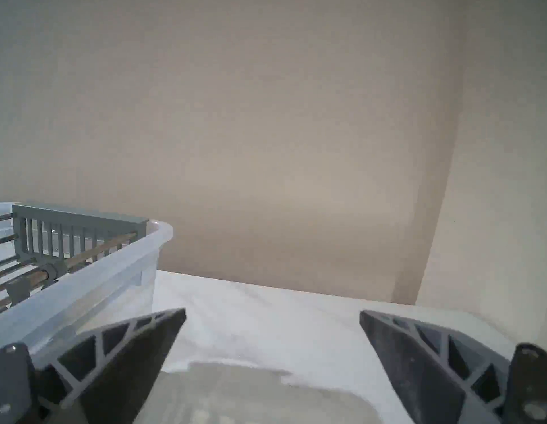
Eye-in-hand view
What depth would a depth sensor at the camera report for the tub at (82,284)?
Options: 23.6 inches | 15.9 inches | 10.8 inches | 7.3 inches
7.3 inches
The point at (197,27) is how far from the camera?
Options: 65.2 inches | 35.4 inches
35.4 inches
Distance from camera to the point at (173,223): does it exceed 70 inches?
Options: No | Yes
No
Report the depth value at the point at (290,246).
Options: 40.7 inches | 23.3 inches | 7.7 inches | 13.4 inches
40.7 inches
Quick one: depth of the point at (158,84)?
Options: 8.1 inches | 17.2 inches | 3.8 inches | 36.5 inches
36.5 inches
